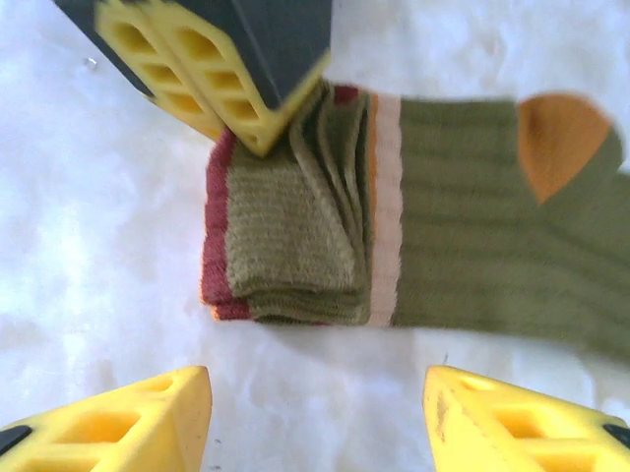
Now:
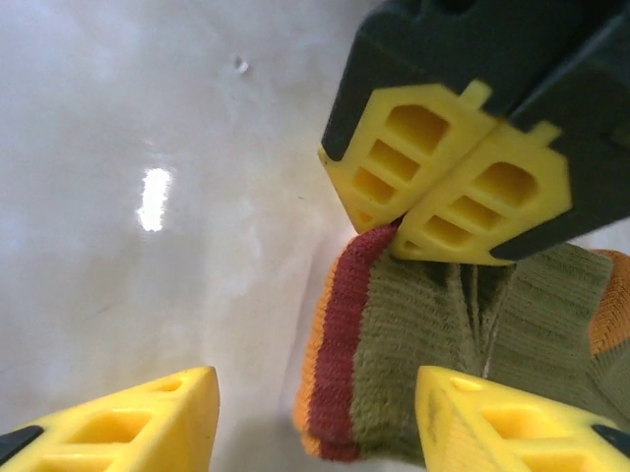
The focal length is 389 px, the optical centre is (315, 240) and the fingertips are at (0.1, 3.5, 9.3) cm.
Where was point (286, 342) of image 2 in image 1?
[172, 248]
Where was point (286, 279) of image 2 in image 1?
[163, 203]
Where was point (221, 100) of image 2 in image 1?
[80, 92]
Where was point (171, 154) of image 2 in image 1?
[48, 140]
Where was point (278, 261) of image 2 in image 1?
[151, 190]
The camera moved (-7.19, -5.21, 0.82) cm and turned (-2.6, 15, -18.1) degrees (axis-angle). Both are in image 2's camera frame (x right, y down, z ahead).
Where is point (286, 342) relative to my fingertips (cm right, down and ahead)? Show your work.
Match in image 1: (172, 248)
Lens distortion: small
Corrected for the turn = (172, 248) rotated by (2.6, -15, 18.1) degrees = (51, 161)
Parallax in x = 51 − 286 = -235 px
Pixels from centre = 51 − 315 = -264 px
Depth = (focal length × move right − pixels from centre × move ahead) / parallax = (389 × (-7.19) − (-264) × 0.82) / (-235) = (-2796.91 − (-216.48)) / (-235) = -2580.43 / (-235) = 11.0 cm
Right of the camera = (x − centre x) × depth / focal length = (286 − 315) × 11.0 / 389 = -0.8 cm
Down from the camera = (y − centre y) × depth / focal length = (342 − 240) × 11.0 / 389 = 2.9 cm
Offset = (right, down, depth) − fingertips = (-0.8, 2.9, 11.0) − (0.1, 3.5, 9.3) = (-0.9, -0.6, 1.7) cm
Between the fingers? no
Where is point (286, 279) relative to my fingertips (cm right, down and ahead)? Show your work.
Match in image 1: (163, 203)
Lens distortion: small
Corrected for the turn = (163, 203) rotated by (2.6, -15, 18.1) degrees = (55, 108)
Parallax in x = 55 − 286 = -231 px
Pixels from centre = 55 − 315 = -260 px
Depth = (focal length × move right − pixels from centre × move ahead) / parallax = (389 × (-7.19) − (-260) × 0.82) / (-231) = (-2796.91 − (-213.2)) / (-231) = -2583.71 / (-231) = 11.2 cm
Right of the camera = (x − centre x) × depth / focal length = (286 − 315) × 11.2 / 389 = -0.8 cm
Down from the camera = (y − centre y) × depth / focal length = (279 − 240) × 11.2 / 389 = 1.1 cm
Offset = (right, down, depth) − fingertips = (-0.8, 1.1, 11.2) − (0.1, 3.5, 9.3) = (-0.9, -2.4, 1.9) cm
Between the fingers? no
